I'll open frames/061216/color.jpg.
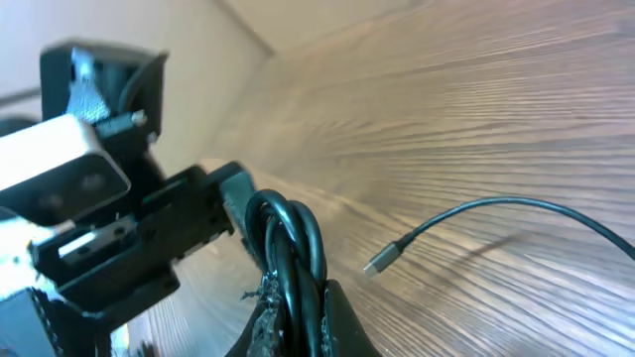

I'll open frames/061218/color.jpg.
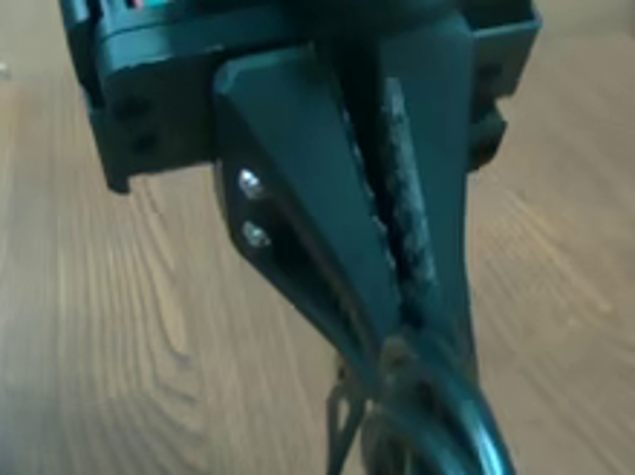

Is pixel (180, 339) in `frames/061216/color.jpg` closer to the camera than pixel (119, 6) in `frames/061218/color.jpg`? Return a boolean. false
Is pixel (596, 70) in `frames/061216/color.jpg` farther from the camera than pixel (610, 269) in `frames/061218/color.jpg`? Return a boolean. false
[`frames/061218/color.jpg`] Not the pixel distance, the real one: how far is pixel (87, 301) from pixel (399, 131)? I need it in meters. roughly 0.501 m
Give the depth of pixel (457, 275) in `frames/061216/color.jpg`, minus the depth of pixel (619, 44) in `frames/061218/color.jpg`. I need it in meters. -0.810 m
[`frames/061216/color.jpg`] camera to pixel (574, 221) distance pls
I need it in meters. roughly 0.229 m
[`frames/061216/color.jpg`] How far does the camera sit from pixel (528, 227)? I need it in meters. roughly 0.248 m
